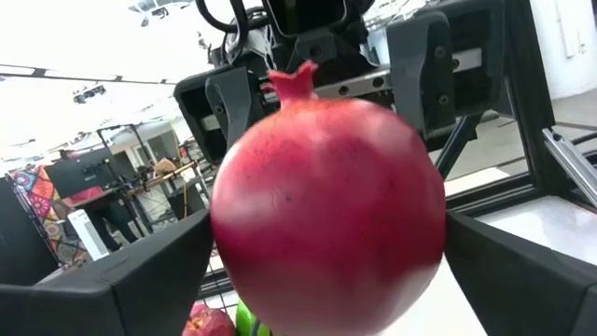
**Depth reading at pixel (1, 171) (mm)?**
3821 mm.

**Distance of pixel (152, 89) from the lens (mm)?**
4374 mm.

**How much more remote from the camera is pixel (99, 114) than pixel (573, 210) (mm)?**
3796 mm.

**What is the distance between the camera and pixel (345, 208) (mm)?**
80 mm.

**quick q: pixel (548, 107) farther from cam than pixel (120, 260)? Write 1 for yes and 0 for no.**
1

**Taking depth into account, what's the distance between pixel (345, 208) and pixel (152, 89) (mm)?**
4961 mm.

